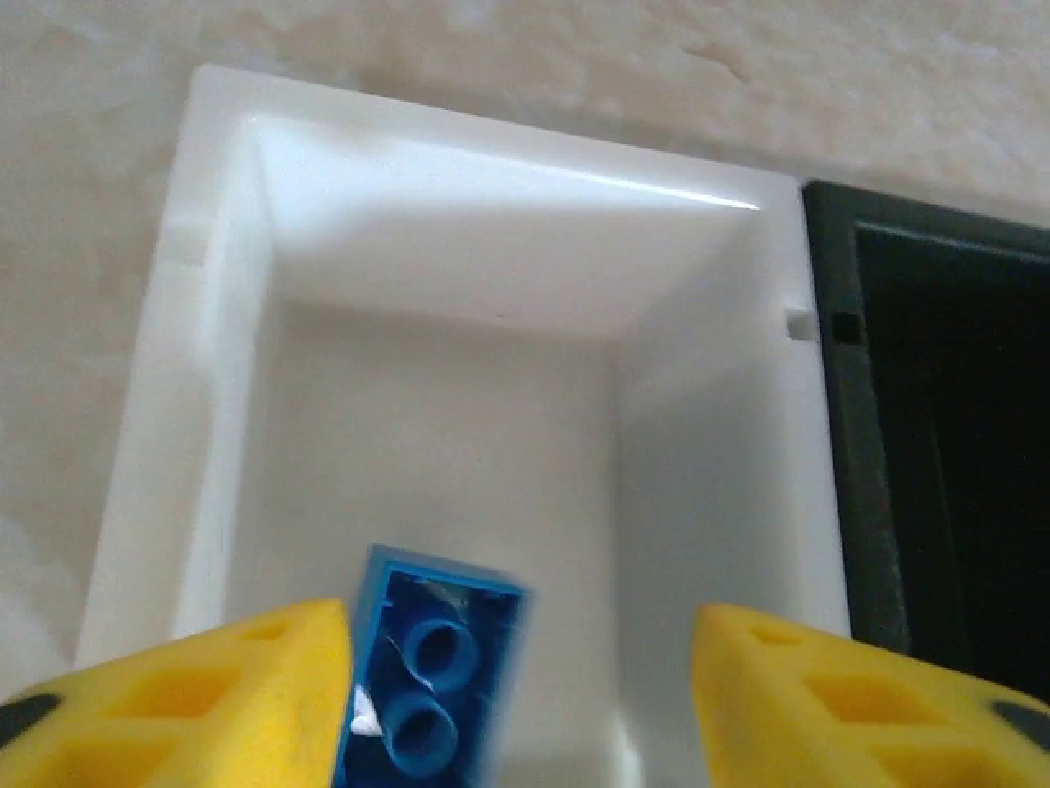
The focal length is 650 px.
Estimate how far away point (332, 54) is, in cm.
20.7
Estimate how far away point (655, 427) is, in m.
0.173
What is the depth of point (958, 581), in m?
0.210
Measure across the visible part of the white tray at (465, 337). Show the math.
Real size ≈ 12.1 cm
Edges: (131, 381), (835, 518)
Apparent size = √((835 - 131)² + (518 - 381)²) = 717 px
